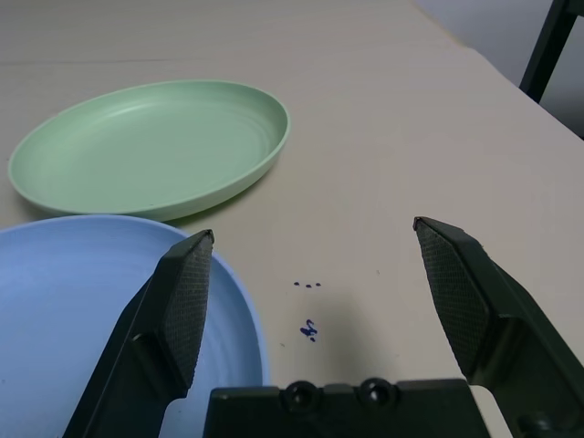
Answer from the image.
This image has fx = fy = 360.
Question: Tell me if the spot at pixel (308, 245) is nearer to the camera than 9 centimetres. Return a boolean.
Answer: false

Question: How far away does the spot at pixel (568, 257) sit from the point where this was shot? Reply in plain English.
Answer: About 19.0 centimetres from the camera.

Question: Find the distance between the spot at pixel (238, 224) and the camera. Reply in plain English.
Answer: I'd estimate 21.6 centimetres.

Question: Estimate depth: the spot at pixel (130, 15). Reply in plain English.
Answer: It's 66.1 centimetres away.

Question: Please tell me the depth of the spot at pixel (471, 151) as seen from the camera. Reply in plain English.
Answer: 27.6 centimetres.

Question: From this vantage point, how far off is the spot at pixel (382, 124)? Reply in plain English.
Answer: Roughly 31.1 centimetres from the viewpoint.

